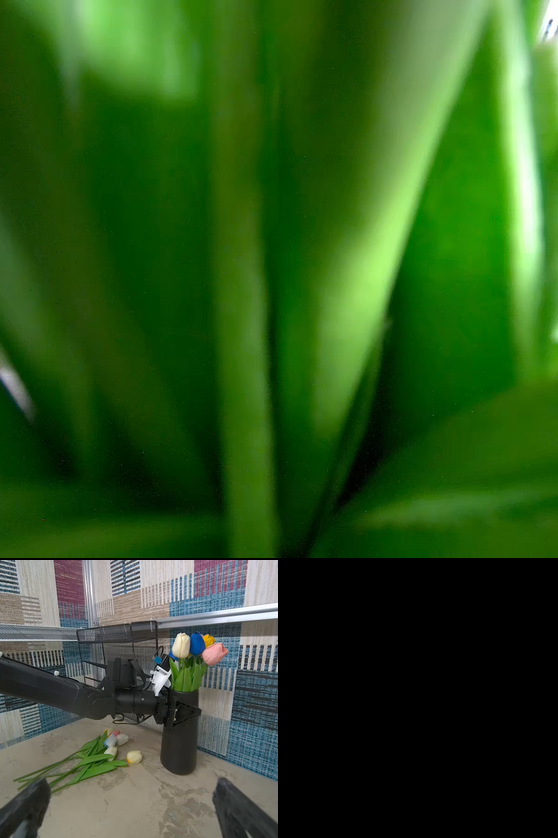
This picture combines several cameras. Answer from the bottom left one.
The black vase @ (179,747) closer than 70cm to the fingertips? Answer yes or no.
Yes
